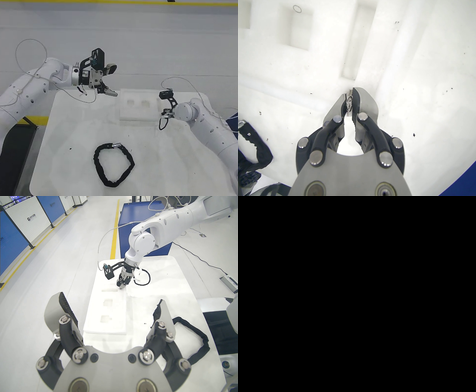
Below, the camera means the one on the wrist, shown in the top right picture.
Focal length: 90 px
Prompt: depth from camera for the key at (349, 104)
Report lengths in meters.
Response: Maybe 0.114 meters.

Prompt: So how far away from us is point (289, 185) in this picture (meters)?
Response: About 0.303 meters.

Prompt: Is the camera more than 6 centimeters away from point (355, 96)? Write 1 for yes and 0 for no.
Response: 1

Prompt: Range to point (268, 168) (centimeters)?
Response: That's 28.2 centimeters.

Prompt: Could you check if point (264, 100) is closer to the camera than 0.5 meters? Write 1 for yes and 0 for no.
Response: 1

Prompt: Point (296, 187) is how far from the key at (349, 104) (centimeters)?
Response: 8.2 centimeters

